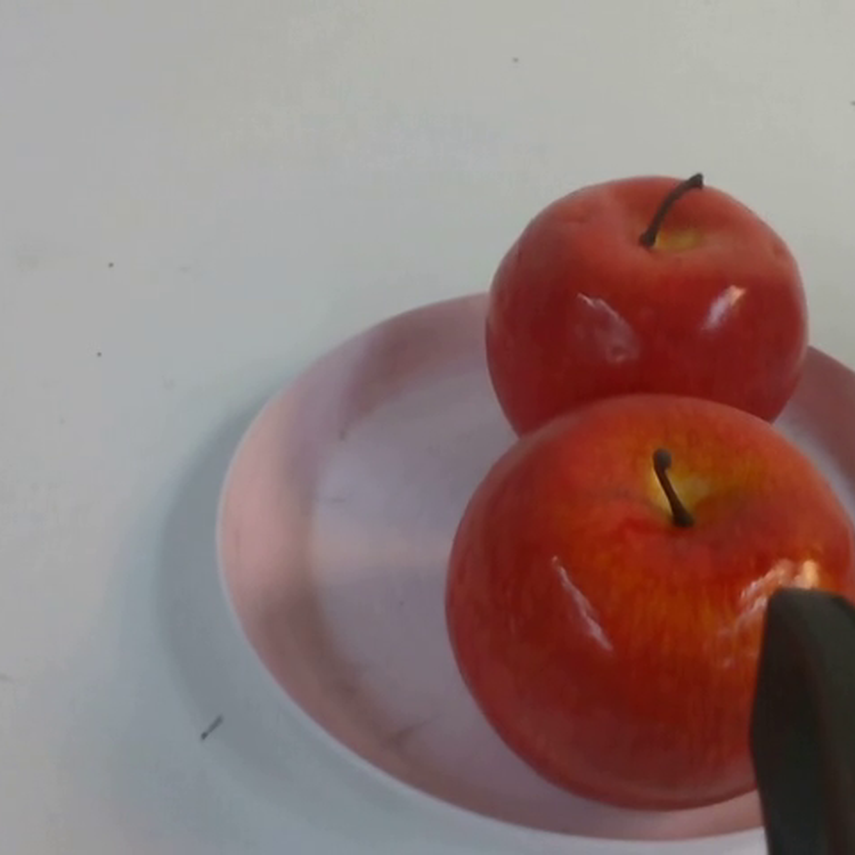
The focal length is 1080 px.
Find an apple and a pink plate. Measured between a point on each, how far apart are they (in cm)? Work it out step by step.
Apple: pixel (631, 535), depth ≈ 18.4 cm
Pink plate: pixel (358, 467), depth ≈ 29.7 cm
Offset across the image ≈ 5.6 cm
Depth offset = 29.7 − 18.4 = 11.3 cm
Total distance = √(offset across the image² + depth offset²) = √(5.6² + 11.3²) = 12.6 cm
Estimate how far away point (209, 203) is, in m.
0.405
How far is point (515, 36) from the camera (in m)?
0.521
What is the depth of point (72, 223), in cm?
39.4
